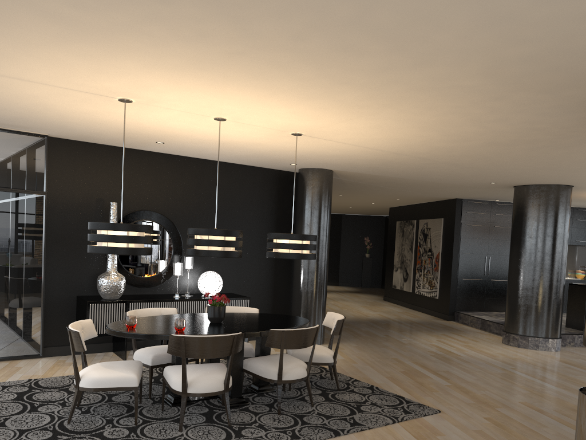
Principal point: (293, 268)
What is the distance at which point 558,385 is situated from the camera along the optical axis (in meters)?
6.18

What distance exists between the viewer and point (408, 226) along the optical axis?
13444mm

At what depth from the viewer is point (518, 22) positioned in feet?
8.23

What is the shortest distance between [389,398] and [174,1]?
4178mm

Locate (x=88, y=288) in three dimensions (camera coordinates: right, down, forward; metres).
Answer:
(-2.66, 0.26, 6.57)

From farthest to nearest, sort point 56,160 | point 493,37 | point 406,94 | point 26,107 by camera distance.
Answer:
1. point 56,160
2. point 26,107
3. point 406,94
4. point 493,37

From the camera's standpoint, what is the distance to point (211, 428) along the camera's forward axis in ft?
13.7

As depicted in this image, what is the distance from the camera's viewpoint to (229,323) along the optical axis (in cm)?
494

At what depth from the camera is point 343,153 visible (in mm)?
6354

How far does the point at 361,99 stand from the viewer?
3.97 meters

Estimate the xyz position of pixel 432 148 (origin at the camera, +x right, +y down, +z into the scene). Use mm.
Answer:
(1601, -1369, 5780)

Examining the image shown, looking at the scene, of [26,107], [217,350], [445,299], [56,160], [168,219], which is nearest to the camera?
[217,350]

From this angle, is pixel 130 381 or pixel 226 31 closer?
pixel 226 31

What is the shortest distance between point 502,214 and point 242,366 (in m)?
8.66

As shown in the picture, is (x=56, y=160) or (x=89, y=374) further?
(x=56, y=160)

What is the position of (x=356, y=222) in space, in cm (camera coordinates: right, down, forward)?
(240, -174, 1916)

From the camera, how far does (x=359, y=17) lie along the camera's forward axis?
2540 millimetres

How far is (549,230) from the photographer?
8.27 meters

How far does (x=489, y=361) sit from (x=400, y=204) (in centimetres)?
685

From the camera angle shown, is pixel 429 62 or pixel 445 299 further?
pixel 445 299

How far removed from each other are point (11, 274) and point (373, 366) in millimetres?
4658

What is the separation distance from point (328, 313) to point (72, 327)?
9.22 ft

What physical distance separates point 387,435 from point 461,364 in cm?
319
